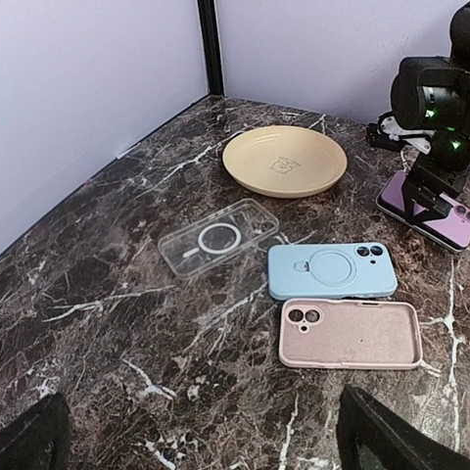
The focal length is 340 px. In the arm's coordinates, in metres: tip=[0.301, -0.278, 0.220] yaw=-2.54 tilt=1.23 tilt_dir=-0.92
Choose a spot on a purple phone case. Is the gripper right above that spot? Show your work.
Purple phone case: pixel (455, 229)
Spot straight below the gripper: below the picture
Error right in the picture ≈ 0.321 m
Error up in the picture ≈ 0.237 m
Picture right, in the arm's axes = (cos(yaw), sin(yaw)) = (cos(-2.54), sin(-2.54)) = (-0.824, -0.566)
Picture up, in the arm's axes = (-sin(yaw), cos(yaw)) = (0.566, -0.824)
Move = error right × picture right + error up × picture up = 0.321 × (-0.824, -0.566) + 0.237 × (0.566, -0.824) = (-0.130, -0.377) m
New position = tip + move = (0.301, -0.278) + (-0.130, -0.377) = (0.171, -0.655) m
Length of the move = √((-0.130)² + (-0.377)²) = 0.399 m
Lined up (within 0.02 m)? 0.399 ≥ 0.02, so no
